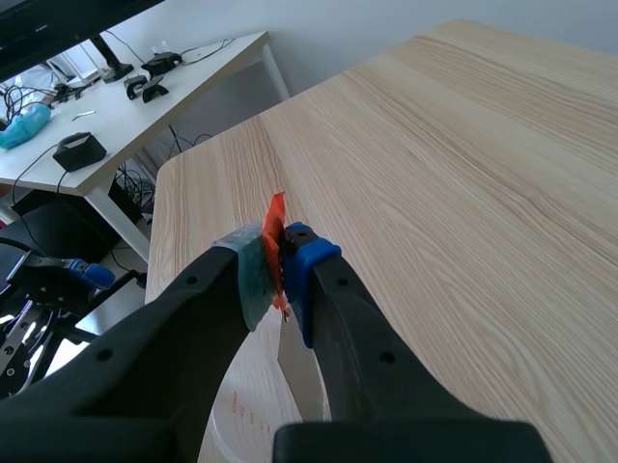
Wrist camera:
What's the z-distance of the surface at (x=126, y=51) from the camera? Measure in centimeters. Its depth is about 143.5 centimeters.
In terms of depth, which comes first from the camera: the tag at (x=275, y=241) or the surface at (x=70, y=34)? The tag at (x=275, y=241) is closer.
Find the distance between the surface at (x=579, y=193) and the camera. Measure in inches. 12.1 inches from the camera.
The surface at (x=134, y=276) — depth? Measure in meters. It's roughly 1.603 meters from the lens.
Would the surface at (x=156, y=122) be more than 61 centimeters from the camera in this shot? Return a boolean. true
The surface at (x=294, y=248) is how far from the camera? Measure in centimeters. Around 11.2 centimeters.
